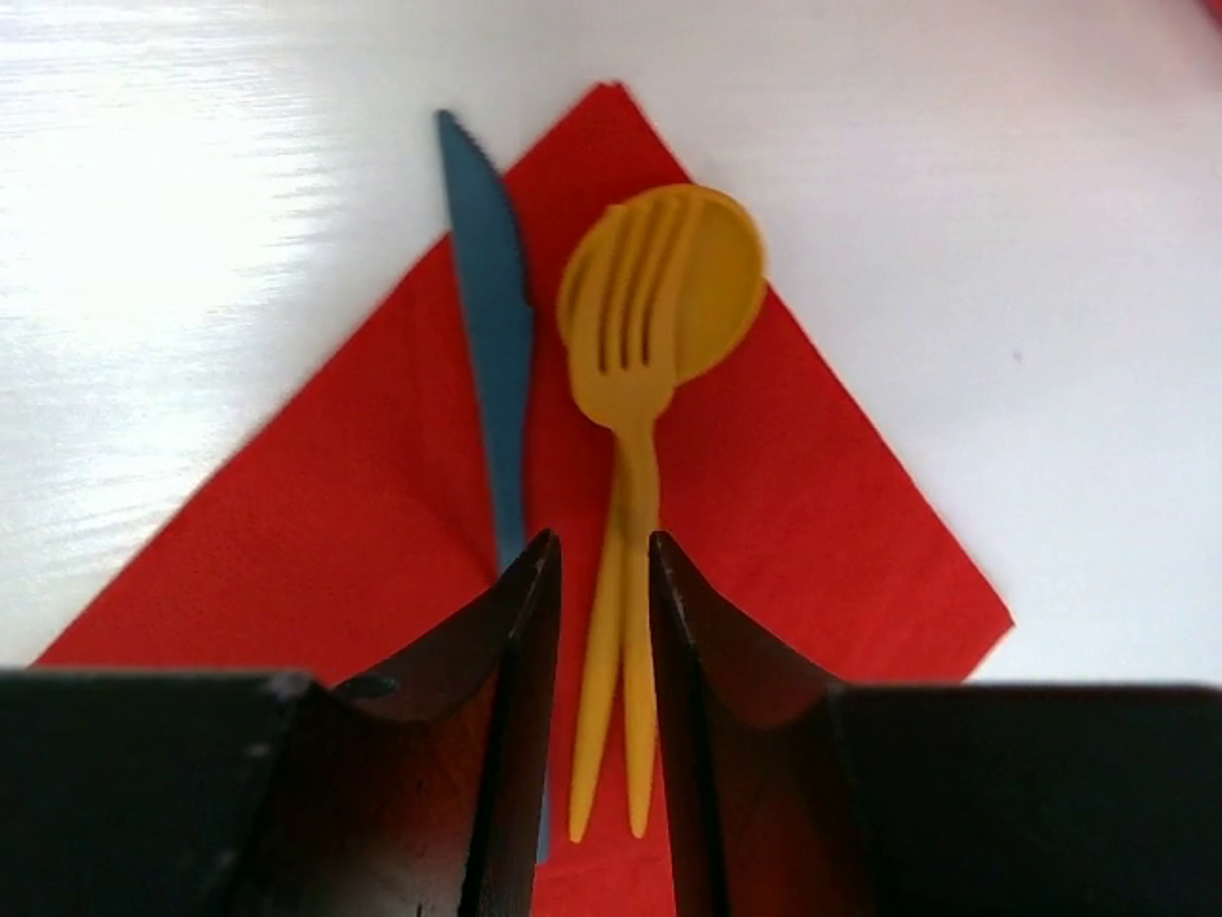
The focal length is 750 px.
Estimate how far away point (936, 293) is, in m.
0.177
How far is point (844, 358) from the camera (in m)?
0.177
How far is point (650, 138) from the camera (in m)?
0.145
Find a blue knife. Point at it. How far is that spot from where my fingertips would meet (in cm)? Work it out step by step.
Where the fingertips would meet: pixel (599, 548), depth ≈ 14.9 cm
Blue knife: pixel (489, 268), depth ≈ 14.3 cm
Forward = object depth - fingertip depth = 14.3 - 14.9 = -0.6 cm
Right of the fingertips ≈ -2.1 cm
Down from the fingertips ≈ -5.4 cm
Total distance = √(forward² + right² + down²) = √((-0.6)² + (-2.1)² + (-5.4)²) = 5.8 cm
